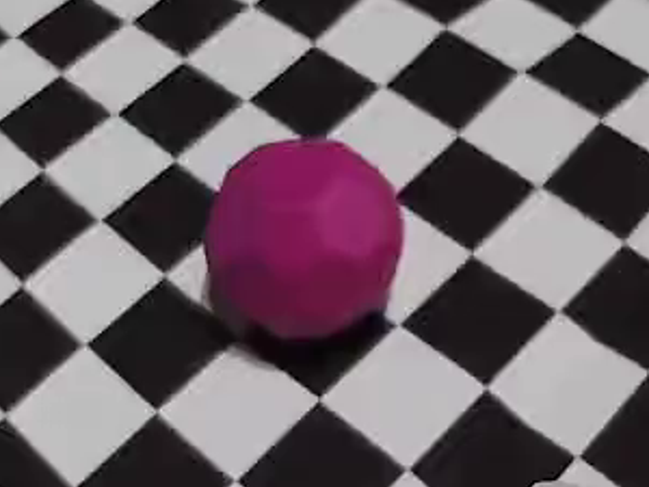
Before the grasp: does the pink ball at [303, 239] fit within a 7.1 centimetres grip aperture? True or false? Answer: true
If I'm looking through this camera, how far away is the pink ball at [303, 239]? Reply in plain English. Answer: It's roughly 18.5 centimetres from the lens.
